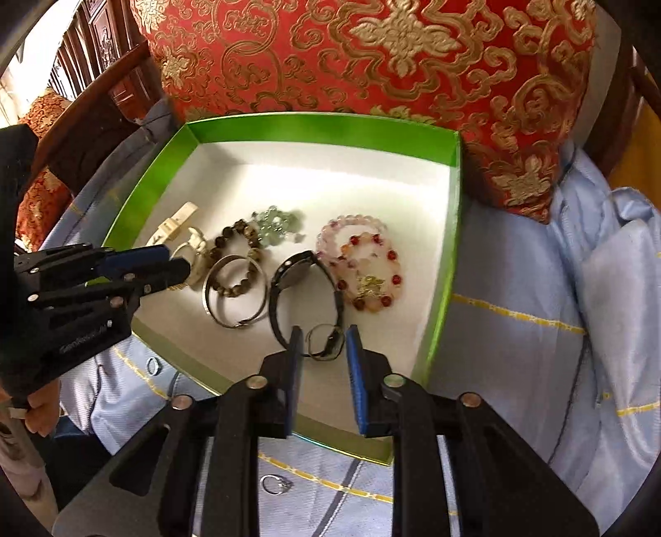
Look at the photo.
Operator: For this image, is the point at (x=200, y=237) less than 50 centimeters away from the camera? Return a boolean.
Robot: true
Operator: What's the range from the camera to the point at (x=296, y=70)? Use a full sentence.
Robot: The z-distance from the camera to the point at (x=296, y=70) is 14.2 centimeters.
Operator: Compute the depth of the point at (x=504, y=398) in camera coordinates. Use a full sentence.
Robot: The point at (x=504, y=398) appears at a camera distance of 13.3 centimeters.
Operator: Say how far the point at (x=200, y=237) is from the point at (x=358, y=253). Use a full sentence.
Robot: The distance from the point at (x=200, y=237) to the point at (x=358, y=253) is 13.9 centimeters.
Operator: Distance, the point at (x=269, y=246) to the point at (x=504, y=398)? Use a full sentence.
Robot: The point at (x=269, y=246) and the point at (x=504, y=398) are 22.8 centimeters apart.
Operator: More than 30 centimeters between the camera and the point at (x=463, y=188)? Return a boolean.
Robot: false
Operator: At what distance from the camera does the point at (x=269, y=246) appear? Use a full sentence.
Robot: The point at (x=269, y=246) has a depth from the camera of 21.8 centimeters.
Operator: Along the viewing direction, how far away is the point at (x=319, y=242)? Use a full sentence.
Robot: The depth of the point at (x=319, y=242) is 20.8 centimeters.
